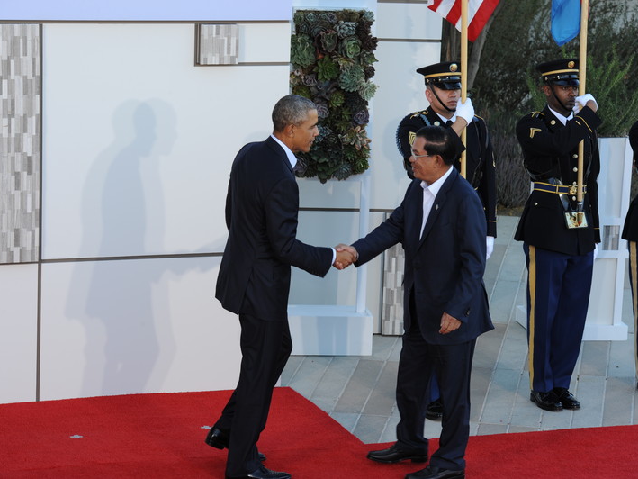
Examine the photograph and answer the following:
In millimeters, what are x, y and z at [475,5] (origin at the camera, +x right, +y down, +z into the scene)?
(834, -1244, 11464)

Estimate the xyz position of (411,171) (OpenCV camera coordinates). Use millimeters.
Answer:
(475, -348, 11033)

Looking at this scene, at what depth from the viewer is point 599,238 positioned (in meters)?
11.6

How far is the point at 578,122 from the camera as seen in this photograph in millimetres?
10990

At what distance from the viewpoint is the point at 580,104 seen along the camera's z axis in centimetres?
1127

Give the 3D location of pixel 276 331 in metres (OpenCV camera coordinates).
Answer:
(-0.17, 0.38, 8.88)

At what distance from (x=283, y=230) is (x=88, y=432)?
2125 mm

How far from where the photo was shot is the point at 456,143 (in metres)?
8.93

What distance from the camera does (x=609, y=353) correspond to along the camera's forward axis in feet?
44.3

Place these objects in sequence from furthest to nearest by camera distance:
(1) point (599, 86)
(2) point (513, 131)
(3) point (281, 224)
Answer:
(2) point (513, 131) → (1) point (599, 86) → (3) point (281, 224)

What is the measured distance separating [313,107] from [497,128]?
53.8 feet

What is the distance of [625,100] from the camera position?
23482 mm

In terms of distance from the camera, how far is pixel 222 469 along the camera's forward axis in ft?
30.5

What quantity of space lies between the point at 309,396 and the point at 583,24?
248 cm

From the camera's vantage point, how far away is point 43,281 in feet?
35.6

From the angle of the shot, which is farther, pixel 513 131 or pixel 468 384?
pixel 513 131

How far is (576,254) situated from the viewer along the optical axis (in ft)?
37.1

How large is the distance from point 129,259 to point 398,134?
154 cm

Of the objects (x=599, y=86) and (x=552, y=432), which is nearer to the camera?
(x=552, y=432)

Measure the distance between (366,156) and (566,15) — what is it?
1804 mm

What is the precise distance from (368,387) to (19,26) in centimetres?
305

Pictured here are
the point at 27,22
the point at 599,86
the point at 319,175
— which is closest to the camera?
the point at 27,22

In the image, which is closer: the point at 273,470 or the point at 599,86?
the point at 273,470
